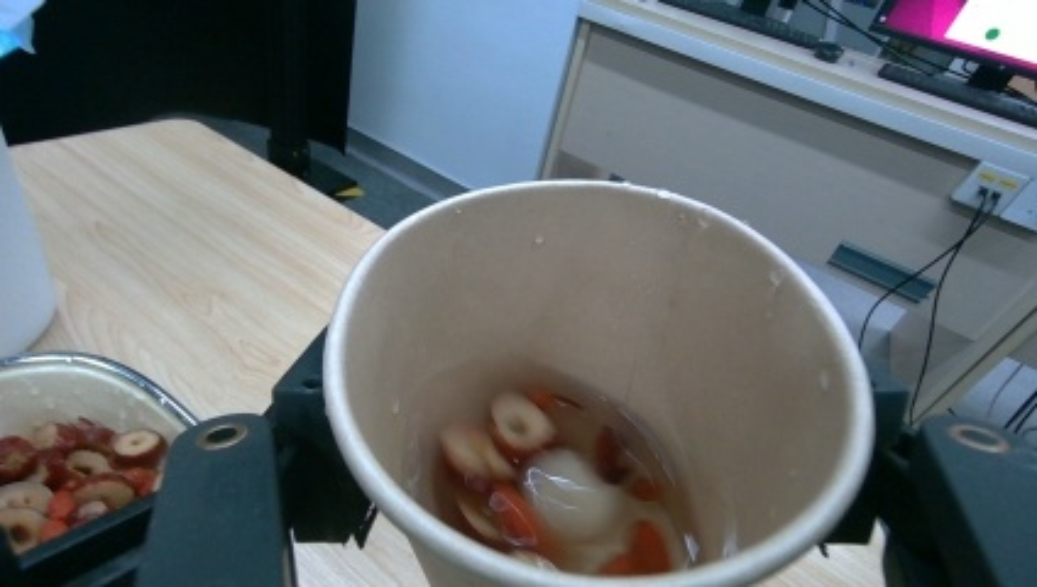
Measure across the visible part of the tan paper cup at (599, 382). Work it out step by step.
Physical size ≈ 6.9 cm
Edge pixels: (326, 382), (867, 382)
Size in pixels = 867 - 326 = 541 px
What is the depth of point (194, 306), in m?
0.40
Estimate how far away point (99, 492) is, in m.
0.16
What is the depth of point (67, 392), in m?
0.19
